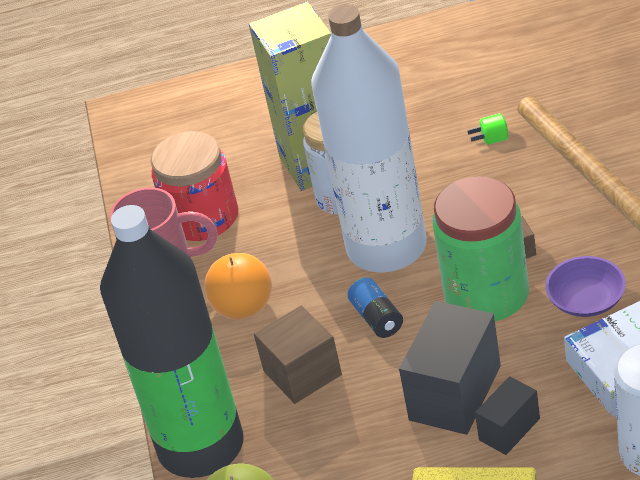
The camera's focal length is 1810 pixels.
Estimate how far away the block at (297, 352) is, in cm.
181.0
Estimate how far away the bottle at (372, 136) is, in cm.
181.0
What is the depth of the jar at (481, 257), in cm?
183.7
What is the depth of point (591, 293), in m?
1.846
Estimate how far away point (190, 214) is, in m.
1.917
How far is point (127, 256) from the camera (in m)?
1.587
